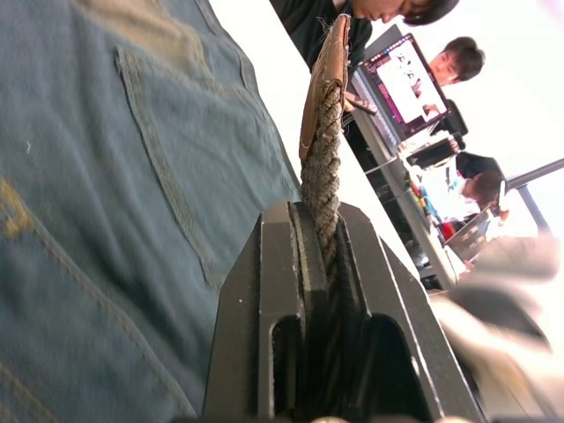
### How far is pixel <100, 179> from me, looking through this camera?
That's 15.7cm.

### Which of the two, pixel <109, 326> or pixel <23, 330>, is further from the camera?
It's pixel <109, 326>.

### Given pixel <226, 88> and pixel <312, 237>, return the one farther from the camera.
Pixel <226, 88>.

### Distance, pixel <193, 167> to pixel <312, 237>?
roughly 16.9cm

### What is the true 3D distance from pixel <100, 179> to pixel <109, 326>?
Somewhere around 6.6cm.

